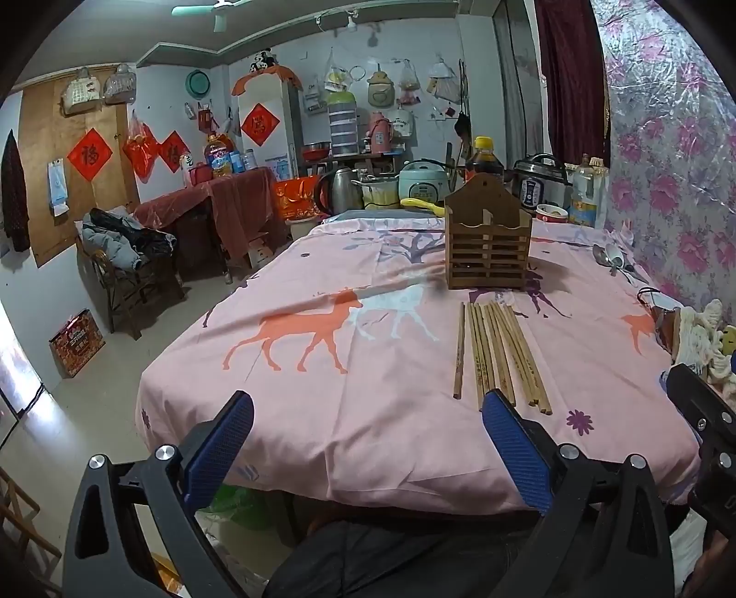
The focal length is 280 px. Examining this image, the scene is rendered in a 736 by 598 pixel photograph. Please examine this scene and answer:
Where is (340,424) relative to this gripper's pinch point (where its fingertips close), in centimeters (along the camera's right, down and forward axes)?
(-2.8, 7.4, 13.2)

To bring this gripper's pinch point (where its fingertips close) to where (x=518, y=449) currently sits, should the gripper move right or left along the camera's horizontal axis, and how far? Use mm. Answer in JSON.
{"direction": "right", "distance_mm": 50}

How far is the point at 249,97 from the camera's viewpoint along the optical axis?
1919 mm

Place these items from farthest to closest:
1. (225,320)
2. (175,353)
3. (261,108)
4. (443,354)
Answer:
(261,108), (225,320), (175,353), (443,354)

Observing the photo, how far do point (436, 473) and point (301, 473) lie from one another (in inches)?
5.12

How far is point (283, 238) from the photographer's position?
2354 mm

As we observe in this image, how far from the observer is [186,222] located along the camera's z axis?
5.991ft

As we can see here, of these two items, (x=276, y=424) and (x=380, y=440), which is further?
(x=276, y=424)

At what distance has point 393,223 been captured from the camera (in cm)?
79.0

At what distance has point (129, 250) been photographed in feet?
3.93

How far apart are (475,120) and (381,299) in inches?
91.31

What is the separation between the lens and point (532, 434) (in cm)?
7.4

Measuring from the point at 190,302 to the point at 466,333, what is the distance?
76.79 inches

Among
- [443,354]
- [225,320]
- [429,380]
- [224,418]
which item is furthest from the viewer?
[225,320]

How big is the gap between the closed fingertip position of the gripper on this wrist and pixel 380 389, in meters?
0.18

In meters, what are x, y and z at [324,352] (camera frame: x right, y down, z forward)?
(-0.059, 0.051, 0.362)

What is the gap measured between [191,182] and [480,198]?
1.76m

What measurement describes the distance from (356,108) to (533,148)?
1.64m

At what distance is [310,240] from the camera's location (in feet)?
2.57

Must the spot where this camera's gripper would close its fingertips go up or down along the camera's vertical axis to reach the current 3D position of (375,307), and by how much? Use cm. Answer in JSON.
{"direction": "up", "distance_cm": 4.3}

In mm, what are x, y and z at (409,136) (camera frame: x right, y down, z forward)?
(370, -1625, 2221)

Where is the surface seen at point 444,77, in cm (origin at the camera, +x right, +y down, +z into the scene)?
(67.1, -211.9, 181.3)

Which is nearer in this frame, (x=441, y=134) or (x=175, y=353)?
(x=175, y=353)

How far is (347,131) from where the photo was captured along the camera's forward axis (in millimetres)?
2009

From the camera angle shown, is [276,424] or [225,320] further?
[225,320]

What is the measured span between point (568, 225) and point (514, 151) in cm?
174.4

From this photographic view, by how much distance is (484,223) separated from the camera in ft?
1.44
